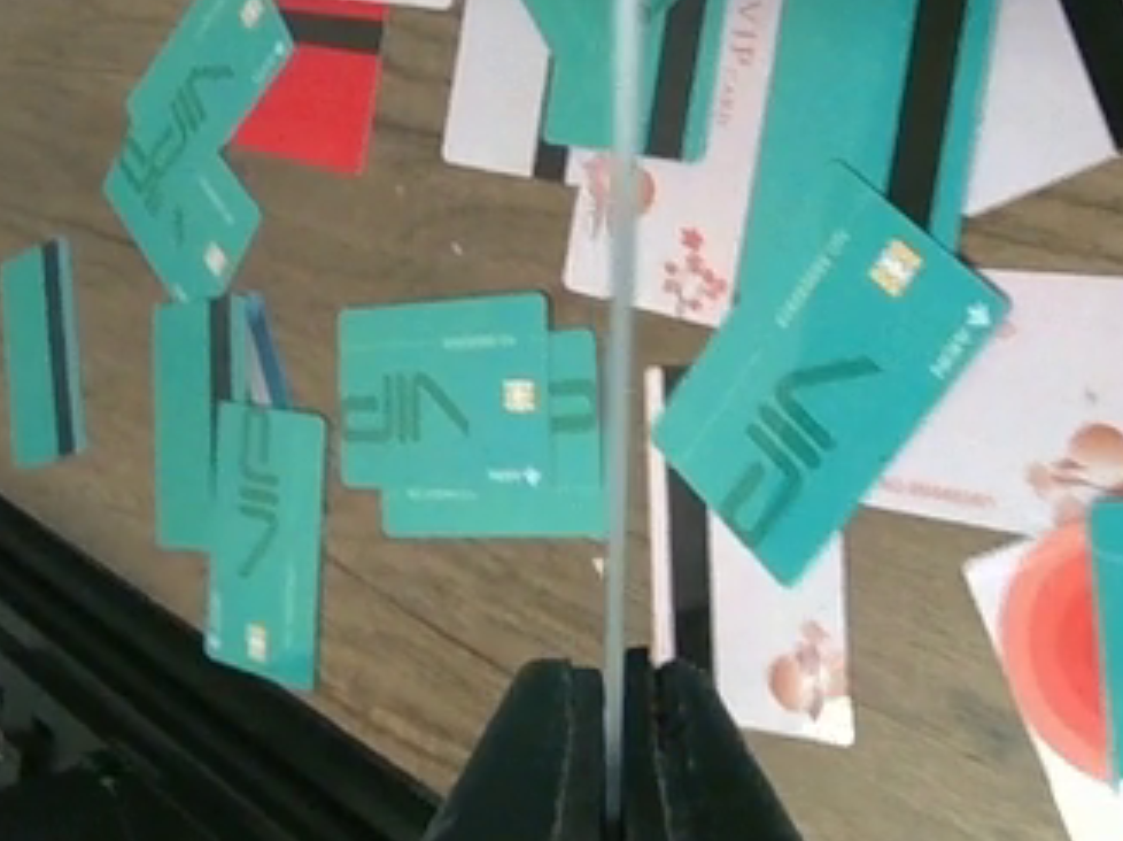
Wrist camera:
If you cut the photo vertically between the teal credit card at (x=821, y=373) and the sleeved teal plastic card at (x=39, y=274), would the sleeved teal plastic card at (x=39, y=274) be on the right-hand piece? No.
Suppose a half-photo thumbnail must exclude the sleeved teal plastic card at (x=39, y=274). Which half, right or left, should it show? Right.
If a background remover erased everything farther away than the nearer of the sleeved teal plastic card at (x=39, y=274) and the teal credit card at (x=821, y=373), would the sleeved teal plastic card at (x=39, y=274) survive? No.
